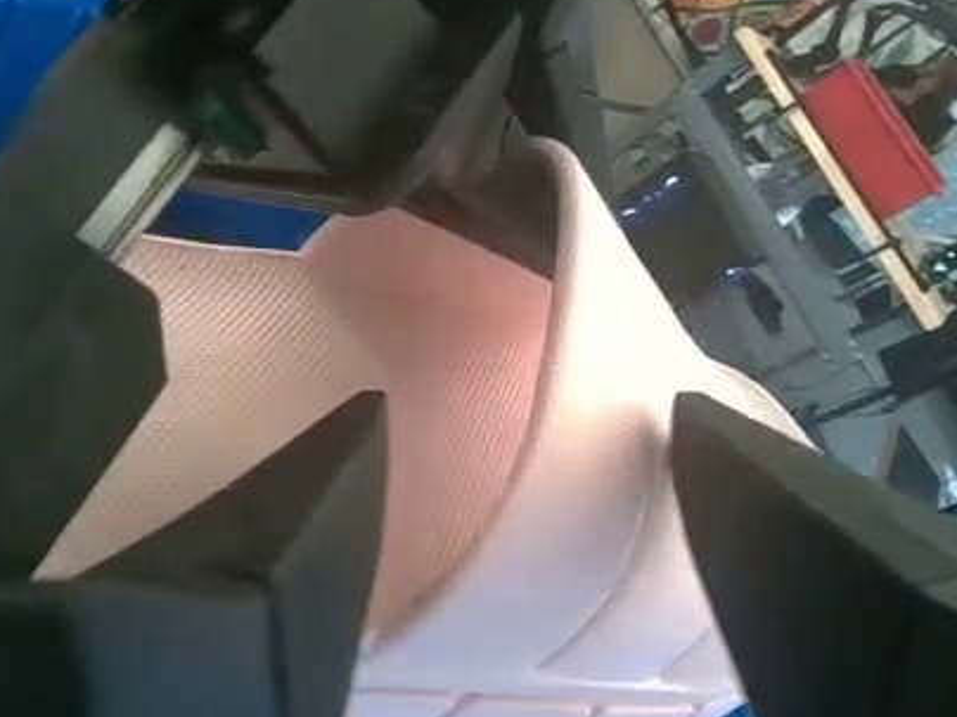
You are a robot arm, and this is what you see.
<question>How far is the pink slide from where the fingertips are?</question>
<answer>The gap is 2.7 cm.</answer>
